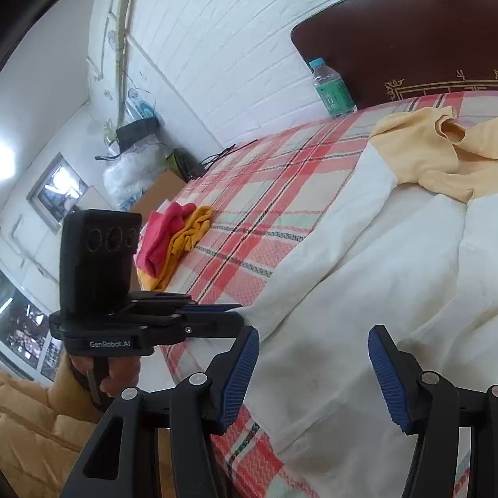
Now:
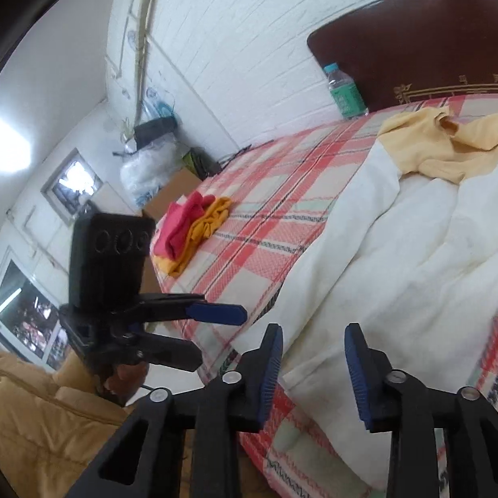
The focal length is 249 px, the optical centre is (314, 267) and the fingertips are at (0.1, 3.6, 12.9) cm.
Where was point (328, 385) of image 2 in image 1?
[320, 450]
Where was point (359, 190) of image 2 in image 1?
[349, 204]
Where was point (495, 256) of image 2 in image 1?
out of view
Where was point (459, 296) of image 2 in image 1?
[468, 356]
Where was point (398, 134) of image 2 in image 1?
[393, 137]
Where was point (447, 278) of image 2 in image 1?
[456, 335]
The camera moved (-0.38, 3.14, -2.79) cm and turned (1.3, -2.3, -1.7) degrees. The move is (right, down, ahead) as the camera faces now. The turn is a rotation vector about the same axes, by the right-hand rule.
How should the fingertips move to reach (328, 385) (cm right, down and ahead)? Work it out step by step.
Match in image 1: (320, 450)
Lens distortion: too large to triangulate
Estimated depth: about 13.2 cm
Right of the camera: about 0.8 cm
Down from the camera: about 6.8 cm
From the fingertips = (right, down, depth) - fingertips = (0.8, 6.8, 13.2) - (0.1, 3.6, 12.9) = (0.7, 3.2, 0.3) cm
Would closing now pinch that exact spot? no
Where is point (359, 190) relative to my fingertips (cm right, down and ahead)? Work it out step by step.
Match in image 1: (349, 204)
Lens distortion: too large to triangulate
Estimated depth: about 23.2 cm
Right of the camera: about 4.4 cm
Down from the camera: about -7.5 cm
From the fingertips = (right, down, depth) - fingertips = (4.4, -7.5, 23.2) - (0.1, 3.6, 12.9) = (4.3, -11.1, 10.3) cm
Would closing now pinch that exact spot? no
